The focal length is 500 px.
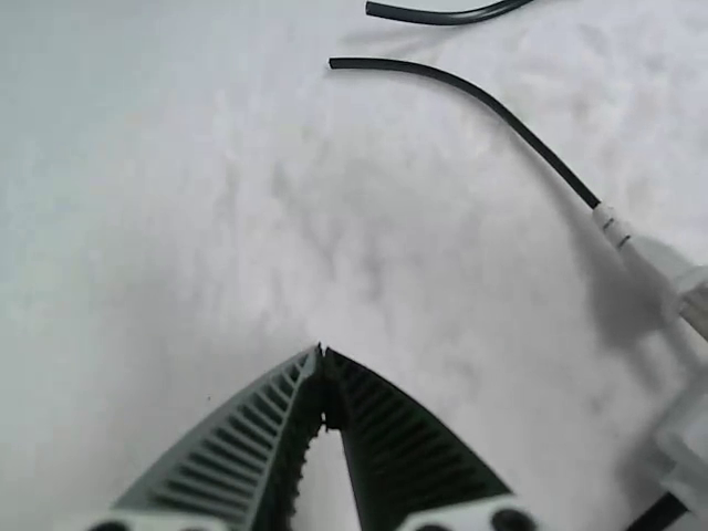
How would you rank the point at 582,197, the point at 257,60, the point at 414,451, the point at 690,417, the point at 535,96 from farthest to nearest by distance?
the point at 257,60 → the point at 535,96 → the point at 582,197 → the point at 690,417 → the point at 414,451

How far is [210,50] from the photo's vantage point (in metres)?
0.233

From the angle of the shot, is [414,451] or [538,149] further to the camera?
[538,149]

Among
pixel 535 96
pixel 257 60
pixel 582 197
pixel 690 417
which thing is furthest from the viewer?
pixel 257 60

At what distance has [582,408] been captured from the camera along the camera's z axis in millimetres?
145

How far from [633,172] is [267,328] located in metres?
0.135

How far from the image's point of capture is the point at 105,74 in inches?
9.55

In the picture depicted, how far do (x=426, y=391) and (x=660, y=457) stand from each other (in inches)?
2.57

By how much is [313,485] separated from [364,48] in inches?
6.72

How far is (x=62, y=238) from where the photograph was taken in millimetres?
211

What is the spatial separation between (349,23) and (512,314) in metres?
0.146

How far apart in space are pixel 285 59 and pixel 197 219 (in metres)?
0.082

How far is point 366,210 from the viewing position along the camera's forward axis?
18.4cm

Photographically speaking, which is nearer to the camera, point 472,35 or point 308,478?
point 308,478

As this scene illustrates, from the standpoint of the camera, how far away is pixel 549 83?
18.6 cm

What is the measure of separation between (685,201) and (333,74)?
0.139 meters

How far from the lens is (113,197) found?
213 millimetres

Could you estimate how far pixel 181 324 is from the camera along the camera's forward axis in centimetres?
18.4

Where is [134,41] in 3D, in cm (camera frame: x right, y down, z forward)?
(-10.9, -11.0, 24.7)

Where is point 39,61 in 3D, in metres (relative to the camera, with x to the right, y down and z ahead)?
(-0.164, -0.105, 0.258)

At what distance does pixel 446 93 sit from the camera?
19.5 cm

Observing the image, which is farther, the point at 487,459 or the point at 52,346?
the point at 52,346

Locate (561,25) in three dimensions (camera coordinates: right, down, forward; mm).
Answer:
(79, -93, 194)
